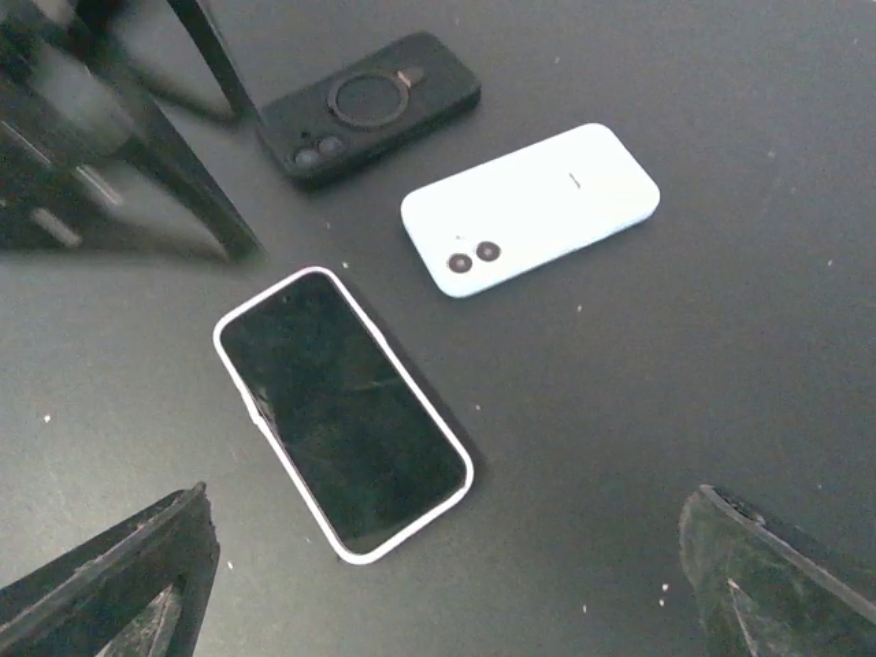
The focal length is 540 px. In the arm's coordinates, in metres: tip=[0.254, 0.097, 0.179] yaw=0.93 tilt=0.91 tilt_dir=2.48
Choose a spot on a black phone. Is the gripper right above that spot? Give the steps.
Black phone: pixel (400, 92)
Going straight down, the gripper lands at: (437, 563)
Gap right in the image ≈ -0.026 m
Gap up in the image ≈ 0.295 m
Image right, in the arm's axes = (cos(yaw), sin(yaw)) = (cos(0.93), sin(0.93)) = (0.598, 0.802)
Image up, in the arm's axes = (-sin(yaw), cos(yaw)) = (-0.802, 0.598)
Move = gap right * image right + gap up * image up = -0.026 * (0.598, 0.802) + 0.295 * (-0.802, 0.598) = (-0.252, 0.156) m
Goal = tip + move = (0.254, 0.097) + (-0.252, 0.156) = (0.002, 0.253) m
Length of the move = sqrt((-0.252)^2 + 0.156^2) = 0.296 m
Lined up (within 0.02 m)? 0.296 >= 0.02, so no
